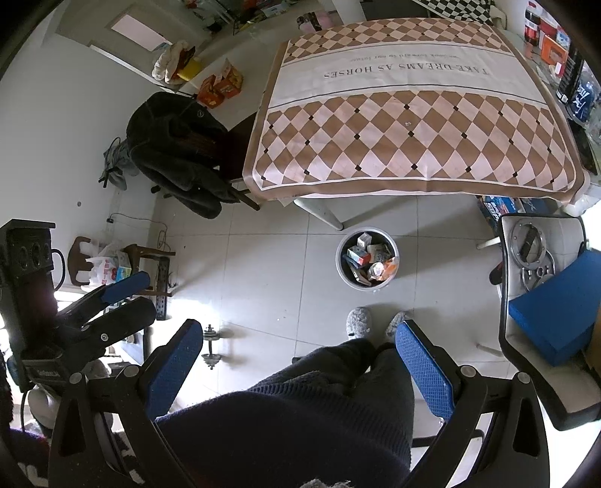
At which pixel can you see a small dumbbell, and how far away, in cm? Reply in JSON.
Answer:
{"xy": [211, 359], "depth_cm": 139.1}

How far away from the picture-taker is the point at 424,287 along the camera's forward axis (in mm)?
978

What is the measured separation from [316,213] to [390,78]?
1.903 ft

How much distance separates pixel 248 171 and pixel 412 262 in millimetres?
851

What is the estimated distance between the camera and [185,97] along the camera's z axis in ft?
2.868

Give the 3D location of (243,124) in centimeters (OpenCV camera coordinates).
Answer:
(-29.3, -70.8, 109.4)

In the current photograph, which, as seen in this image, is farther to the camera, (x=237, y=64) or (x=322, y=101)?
(x=237, y=64)

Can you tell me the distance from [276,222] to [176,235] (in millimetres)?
1048

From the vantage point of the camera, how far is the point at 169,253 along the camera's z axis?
180.7cm

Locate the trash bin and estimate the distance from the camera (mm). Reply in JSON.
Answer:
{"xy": [367, 262], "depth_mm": 892}

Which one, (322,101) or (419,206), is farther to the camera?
(419,206)

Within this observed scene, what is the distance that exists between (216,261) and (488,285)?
65.71 inches

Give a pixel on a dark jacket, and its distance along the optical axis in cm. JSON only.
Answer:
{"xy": [177, 154], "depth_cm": 84.2}

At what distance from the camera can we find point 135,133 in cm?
71.7

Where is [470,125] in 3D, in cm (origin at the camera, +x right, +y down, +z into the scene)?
(37.1, -28.1, 33.7)

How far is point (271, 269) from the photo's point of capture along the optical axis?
1.365 m

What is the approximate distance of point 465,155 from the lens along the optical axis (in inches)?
13.48

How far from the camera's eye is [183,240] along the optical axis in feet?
5.913

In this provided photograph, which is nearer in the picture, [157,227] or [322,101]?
[322,101]

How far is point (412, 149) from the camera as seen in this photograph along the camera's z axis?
394 millimetres
